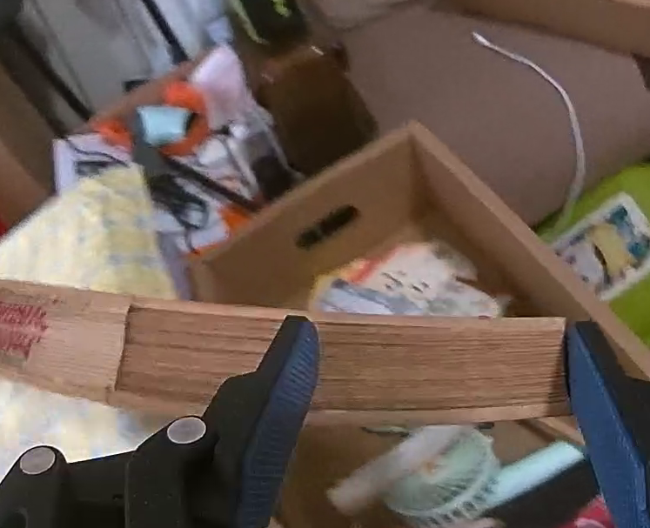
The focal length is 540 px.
Which is the far one, pixel (302, 56) or pixel (70, 404)? Answer in a sentence.
Answer: My answer is pixel (302, 56).
distance from camera to pixel (262, 185)? Tell me briefly.
Answer: Looks like 62.9 cm.
Tell me how far into the scene pixel (295, 520) sits, measured from the camera. Tell me briefly.
Answer: Roughly 32.0 cm from the viewpoint.
